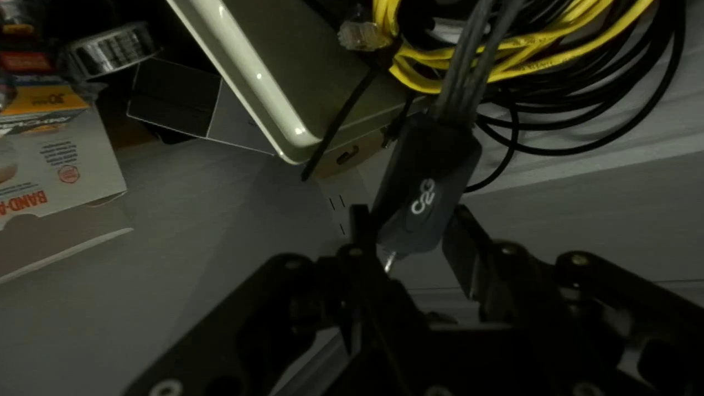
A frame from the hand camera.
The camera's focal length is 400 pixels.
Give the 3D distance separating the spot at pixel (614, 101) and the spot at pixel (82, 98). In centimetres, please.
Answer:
39.9
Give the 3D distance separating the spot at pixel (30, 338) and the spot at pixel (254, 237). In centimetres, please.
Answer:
24.2
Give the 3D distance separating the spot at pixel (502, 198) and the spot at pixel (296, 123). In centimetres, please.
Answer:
30.6
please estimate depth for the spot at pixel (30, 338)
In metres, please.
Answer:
0.354
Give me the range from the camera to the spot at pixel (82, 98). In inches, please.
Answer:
10.1
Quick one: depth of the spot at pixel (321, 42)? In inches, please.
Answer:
9.7
